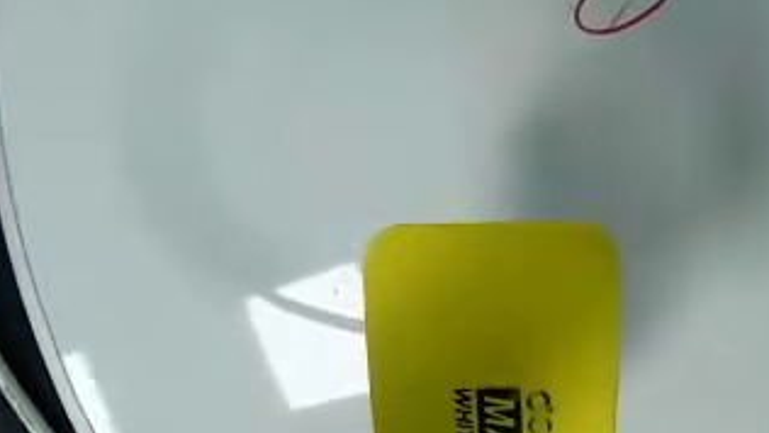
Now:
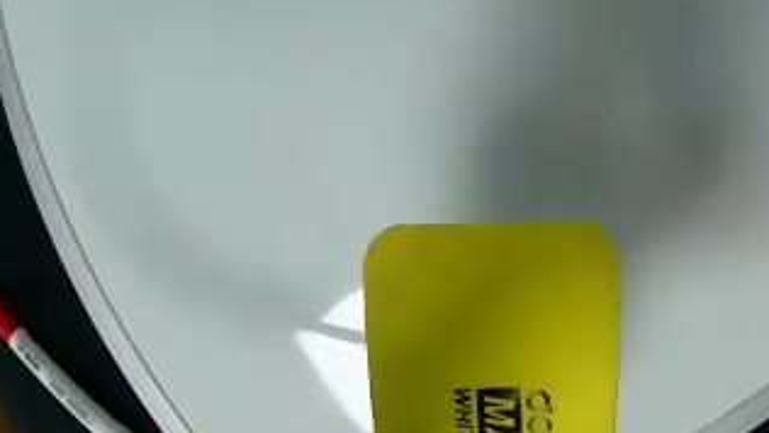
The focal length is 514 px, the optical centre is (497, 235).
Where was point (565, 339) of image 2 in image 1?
moved
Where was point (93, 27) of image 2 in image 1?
[64, 116]
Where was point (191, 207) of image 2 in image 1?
[127, 313]
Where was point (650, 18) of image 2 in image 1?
hidden
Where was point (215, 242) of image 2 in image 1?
[143, 346]
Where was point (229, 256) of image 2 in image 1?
[153, 361]
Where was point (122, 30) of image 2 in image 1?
[87, 132]
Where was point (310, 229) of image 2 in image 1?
[214, 367]
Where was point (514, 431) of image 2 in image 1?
moved
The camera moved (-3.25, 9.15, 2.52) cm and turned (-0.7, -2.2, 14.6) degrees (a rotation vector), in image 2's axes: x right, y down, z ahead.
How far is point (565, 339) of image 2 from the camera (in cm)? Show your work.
Match in image 1: it moved, so can't triangulate
Depth by eye ≈ 8.9 cm
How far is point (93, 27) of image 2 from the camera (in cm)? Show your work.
Match in image 1: (64, 116)
Lens distortion: too large to triangulate
Depth by eye ≈ 17.2 cm
